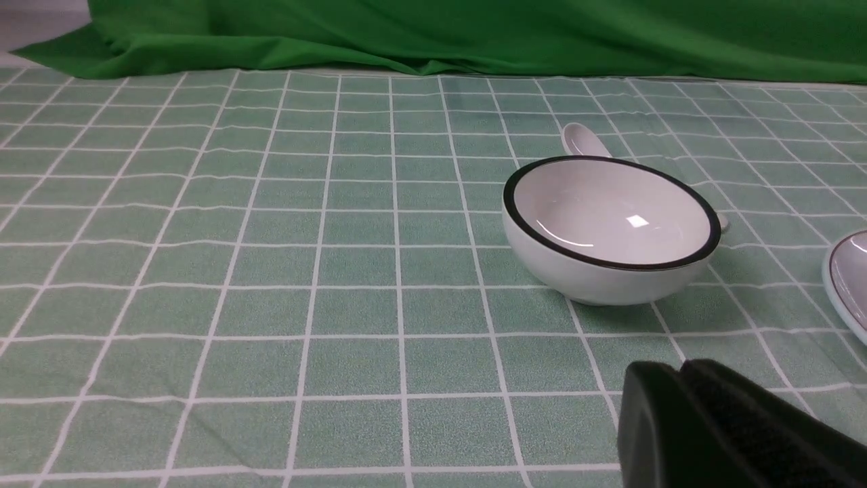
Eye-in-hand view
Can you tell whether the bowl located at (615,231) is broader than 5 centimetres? yes
